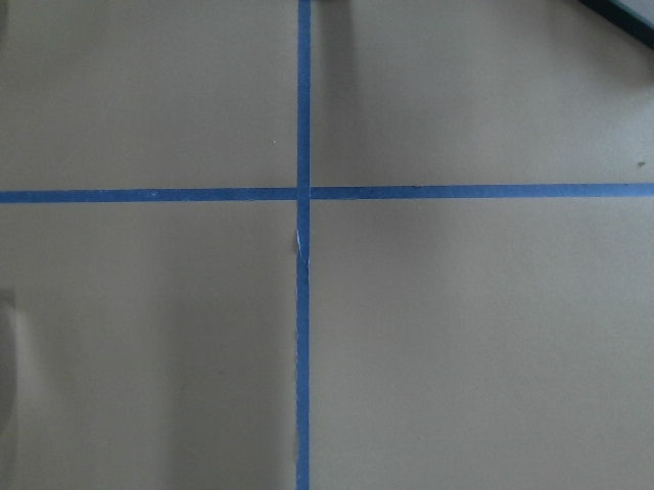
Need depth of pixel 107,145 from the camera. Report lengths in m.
Approximately 0.376 m

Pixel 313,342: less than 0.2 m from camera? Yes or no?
No

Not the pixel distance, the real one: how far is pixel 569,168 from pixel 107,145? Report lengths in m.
Approximately 0.361 m

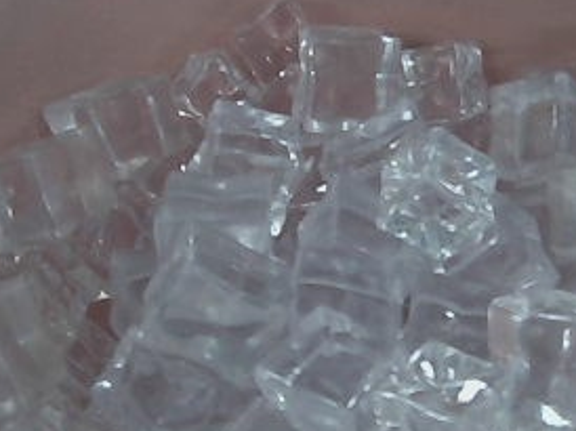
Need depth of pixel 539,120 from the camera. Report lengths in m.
Approximately 0.243 m

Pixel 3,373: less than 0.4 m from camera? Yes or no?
Yes

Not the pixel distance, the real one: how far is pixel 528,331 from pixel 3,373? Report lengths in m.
Approximately 0.102 m

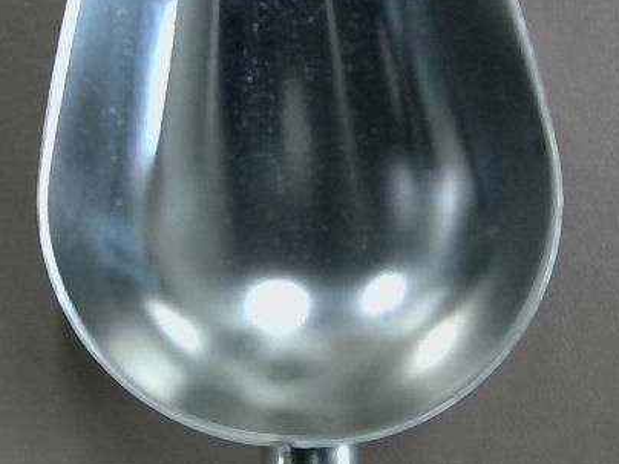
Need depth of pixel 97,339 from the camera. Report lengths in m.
Approximately 0.137 m

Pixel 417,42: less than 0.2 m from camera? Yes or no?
Yes

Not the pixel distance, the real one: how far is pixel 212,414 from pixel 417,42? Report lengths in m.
Approximately 0.100 m

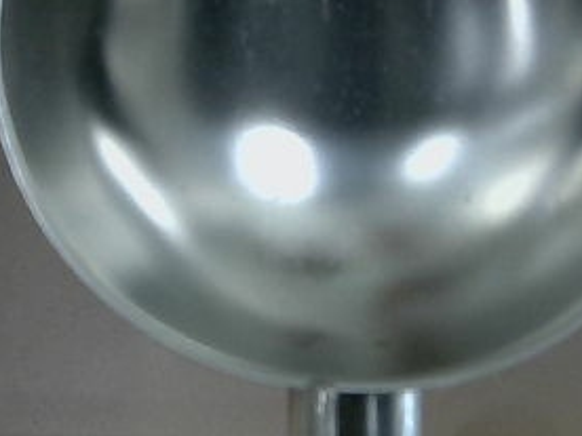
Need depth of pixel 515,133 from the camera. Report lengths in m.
Approximately 0.140 m

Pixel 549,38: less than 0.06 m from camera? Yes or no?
No

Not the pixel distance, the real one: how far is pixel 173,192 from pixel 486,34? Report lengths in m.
Approximately 0.052 m

